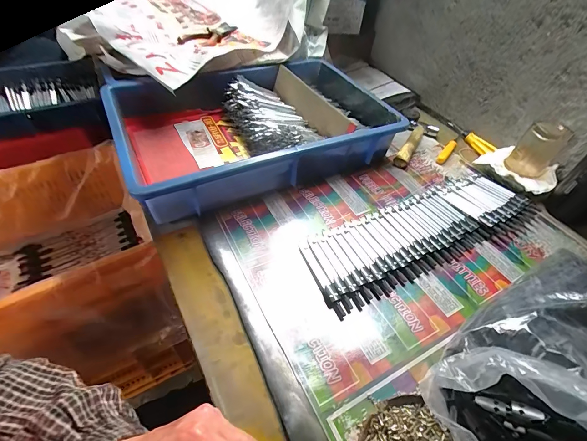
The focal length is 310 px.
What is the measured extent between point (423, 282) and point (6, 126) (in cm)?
101.4

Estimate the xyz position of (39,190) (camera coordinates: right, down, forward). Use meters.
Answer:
(-0.568, -0.068, 0.683)

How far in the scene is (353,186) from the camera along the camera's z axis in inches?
19.86

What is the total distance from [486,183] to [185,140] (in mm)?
521

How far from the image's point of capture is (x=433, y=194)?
493mm

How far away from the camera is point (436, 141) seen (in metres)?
0.617

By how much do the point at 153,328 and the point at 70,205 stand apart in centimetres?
37.1

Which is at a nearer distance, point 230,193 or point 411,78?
point 230,193

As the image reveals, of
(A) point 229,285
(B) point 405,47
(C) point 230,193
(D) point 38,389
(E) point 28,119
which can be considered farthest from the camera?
(E) point 28,119

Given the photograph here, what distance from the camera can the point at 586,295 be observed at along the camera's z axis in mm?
305

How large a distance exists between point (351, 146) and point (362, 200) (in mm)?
86

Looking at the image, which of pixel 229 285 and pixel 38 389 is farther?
pixel 229 285

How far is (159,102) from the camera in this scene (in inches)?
21.51

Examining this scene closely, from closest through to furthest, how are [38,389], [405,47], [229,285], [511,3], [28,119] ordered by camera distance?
[38,389]
[229,285]
[511,3]
[405,47]
[28,119]

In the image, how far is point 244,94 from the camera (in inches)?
21.54

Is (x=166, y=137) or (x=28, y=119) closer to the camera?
(x=166, y=137)

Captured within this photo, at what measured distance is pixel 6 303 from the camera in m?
0.453

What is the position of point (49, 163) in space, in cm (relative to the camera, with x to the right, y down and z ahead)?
(-52.8, -12.3, 66.0)

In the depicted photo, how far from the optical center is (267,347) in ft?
1.038

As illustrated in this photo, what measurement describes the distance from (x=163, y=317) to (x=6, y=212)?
41.4 cm

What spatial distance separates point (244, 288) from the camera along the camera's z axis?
1.183ft

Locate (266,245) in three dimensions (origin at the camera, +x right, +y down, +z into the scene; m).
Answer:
(-0.036, 0.033, 0.409)

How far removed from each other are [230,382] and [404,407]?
0.162 metres
